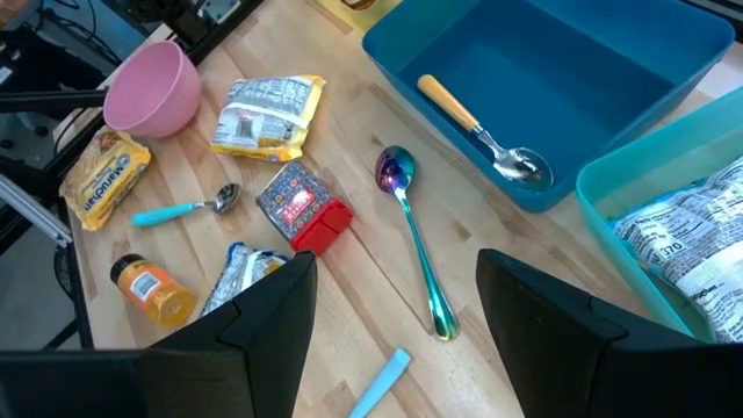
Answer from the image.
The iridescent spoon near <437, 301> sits 231mm from the gripper's fingertips.
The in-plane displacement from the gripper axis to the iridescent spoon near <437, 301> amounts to 47mm right and 135mm down.
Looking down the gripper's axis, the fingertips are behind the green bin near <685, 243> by 123mm.
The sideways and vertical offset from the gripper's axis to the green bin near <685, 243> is 193mm right and 51mm down.
